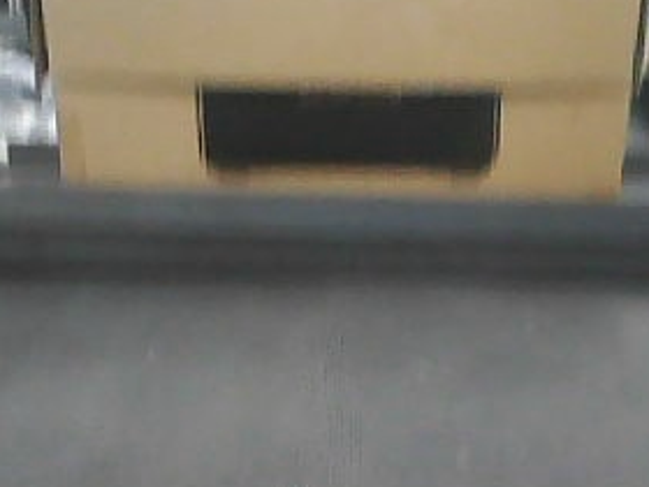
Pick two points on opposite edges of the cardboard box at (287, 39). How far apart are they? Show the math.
Real size ≈ 44.7 cm
Opposite edges: (44, 34), (633, 48)
Size in pixels = √((633 − 44)² + (48 − 34)²) = 589 px
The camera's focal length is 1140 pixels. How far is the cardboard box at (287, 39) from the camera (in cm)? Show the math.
Depth = focal length × real size / size in pixels = 1140 × 44.7 / 589 = 86.5 cm
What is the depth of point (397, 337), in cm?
83.7
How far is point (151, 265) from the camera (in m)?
0.92
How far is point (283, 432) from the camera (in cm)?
71.2
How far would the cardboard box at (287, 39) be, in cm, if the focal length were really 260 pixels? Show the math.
Depth = focal length × real size / size in pixels = 260 × 44.7 / 589 = 19.7 cm
